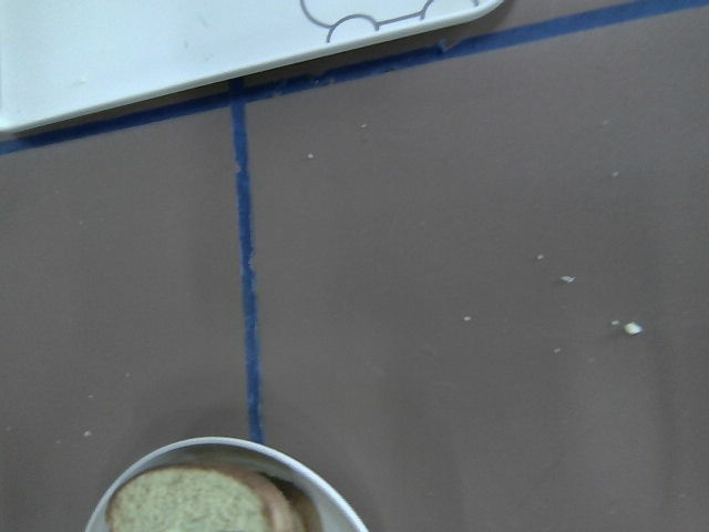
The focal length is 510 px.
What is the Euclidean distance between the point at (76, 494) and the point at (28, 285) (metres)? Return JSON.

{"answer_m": 0.147}

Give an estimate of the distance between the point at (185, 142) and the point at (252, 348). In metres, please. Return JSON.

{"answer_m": 0.139}

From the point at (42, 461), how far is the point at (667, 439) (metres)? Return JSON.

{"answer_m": 0.382}

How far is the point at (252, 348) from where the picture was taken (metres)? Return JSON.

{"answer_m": 0.311}

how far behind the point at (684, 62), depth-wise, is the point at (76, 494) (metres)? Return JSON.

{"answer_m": 0.082}

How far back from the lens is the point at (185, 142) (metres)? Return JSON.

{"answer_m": 0.331}

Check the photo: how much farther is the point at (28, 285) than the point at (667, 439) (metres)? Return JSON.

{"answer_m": 0.107}

